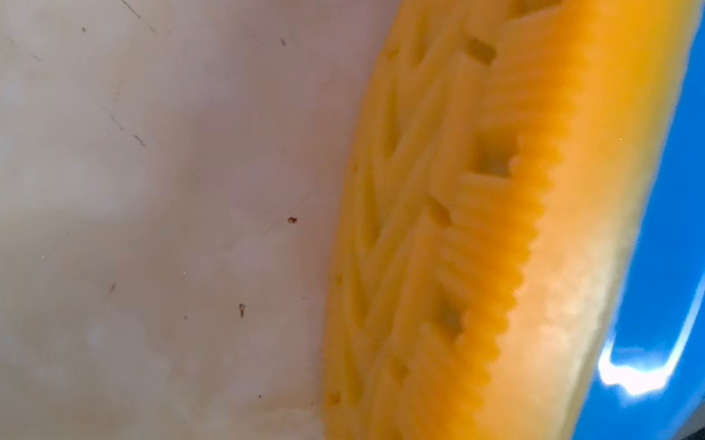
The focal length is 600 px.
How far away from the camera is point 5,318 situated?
120 millimetres

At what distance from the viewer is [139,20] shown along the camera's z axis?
0.122 meters

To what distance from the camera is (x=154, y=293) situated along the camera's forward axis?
0.412ft

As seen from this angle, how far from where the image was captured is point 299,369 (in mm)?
133

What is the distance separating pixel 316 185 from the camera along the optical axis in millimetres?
132

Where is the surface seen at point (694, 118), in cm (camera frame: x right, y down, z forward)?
(3.7, -1.0, 6.3)

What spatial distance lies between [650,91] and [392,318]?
38mm

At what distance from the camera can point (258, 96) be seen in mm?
128

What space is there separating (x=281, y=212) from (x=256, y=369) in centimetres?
3.2

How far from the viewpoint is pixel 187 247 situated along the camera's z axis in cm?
12.7

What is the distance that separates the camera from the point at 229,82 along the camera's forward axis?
127 mm

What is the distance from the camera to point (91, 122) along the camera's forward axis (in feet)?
0.398

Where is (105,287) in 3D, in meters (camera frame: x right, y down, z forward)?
(-0.048, 0.013, 0.123)

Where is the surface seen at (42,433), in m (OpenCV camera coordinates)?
(-0.060, 0.040, 0.122)

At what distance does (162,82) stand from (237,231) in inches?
1.22

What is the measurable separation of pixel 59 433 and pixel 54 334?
0.019 meters

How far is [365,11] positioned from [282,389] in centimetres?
7.9

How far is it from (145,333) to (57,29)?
5.6 centimetres
